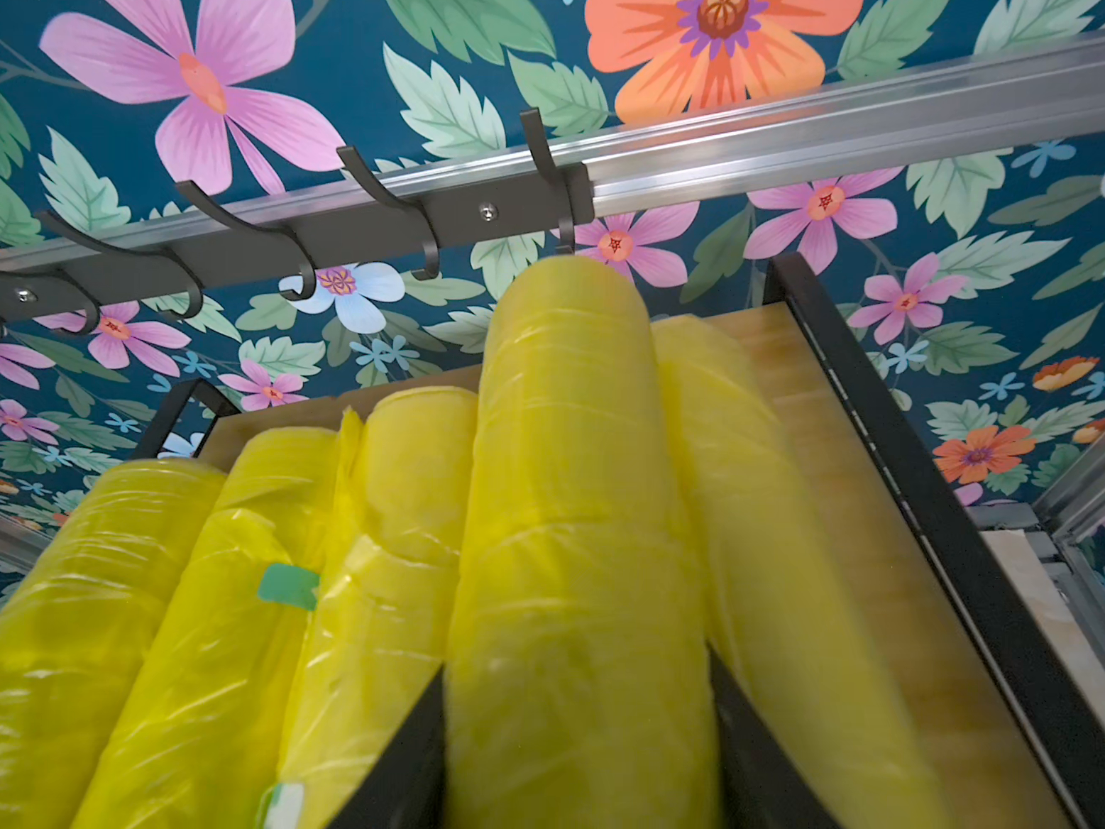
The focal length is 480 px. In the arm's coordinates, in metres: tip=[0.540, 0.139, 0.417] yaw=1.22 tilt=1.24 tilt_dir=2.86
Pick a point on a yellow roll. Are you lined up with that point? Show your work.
Yellow roll: pixel (9, 683)
Spot straight below the gripper: (571, 665)
Error right in the image: about -0.141 m
Error up in the image: about 0.003 m
Image right, in the arm's axes = (cos(yaw), sin(yaw)) = (cos(1.22), sin(1.22)) = (0.344, 0.939)
Image up, in the arm's axes = (-sin(yaw), cos(yaw)) = (-0.939, 0.344)
Move = error right * image right + error up * image up = -0.141 * (0.344, 0.939) + 0.003 * (-0.939, 0.344) = (-0.051, -0.131) m
Goal = tip + move = (0.540, 0.139) + (-0.051, -0.131) = (0.489, 0.008) m
Distance to move = sqrt((-0.051)^2 + (-0.131)^2) = 0.141 m
Lined up (within 0.02 m)? 0.141 >= 0.02, so no
